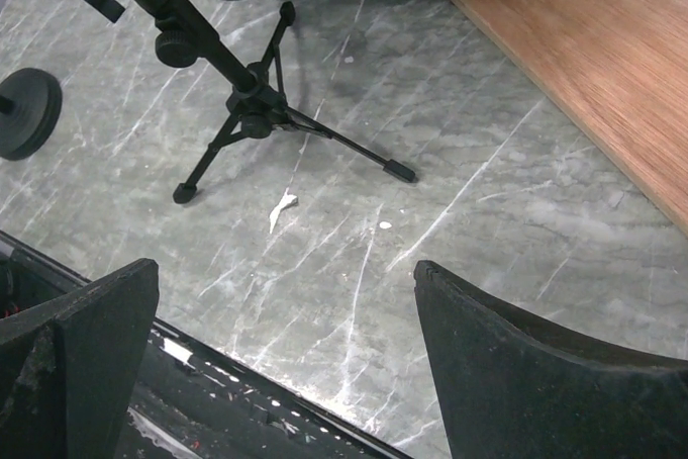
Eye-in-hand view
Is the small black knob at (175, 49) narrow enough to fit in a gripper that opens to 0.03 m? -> Yes.
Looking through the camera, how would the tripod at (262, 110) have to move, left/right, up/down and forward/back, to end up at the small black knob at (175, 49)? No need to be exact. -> 0.04 m left; 0.01 m up; 0.09 m back.
